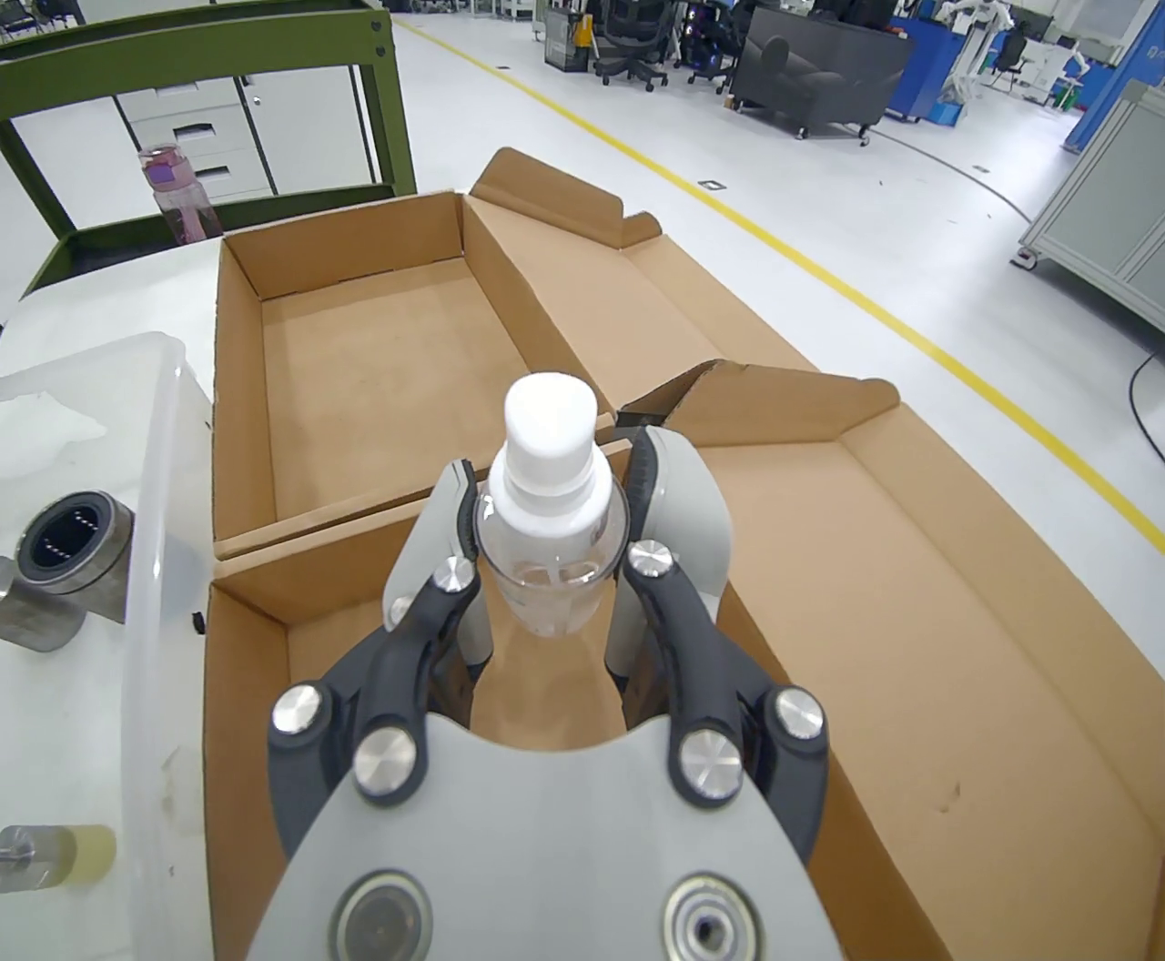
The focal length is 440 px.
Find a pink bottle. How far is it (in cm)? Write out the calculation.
Location: (184, 201)
Edges: (158, 203), (200, 184)
Size in pixels = sqrt((200 - 158)^2 + (203 - 184)^2) = 46 px
Real size ≈ 7.0 cm
Distance from the camera = focal length * real size / size in pixels = 440 * 7.0 / 46 = 67.0 cm
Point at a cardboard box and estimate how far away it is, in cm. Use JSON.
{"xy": [997, 802], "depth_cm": 17.0}
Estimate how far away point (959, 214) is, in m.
2.367
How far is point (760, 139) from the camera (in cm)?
282.3
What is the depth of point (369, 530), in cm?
20.7
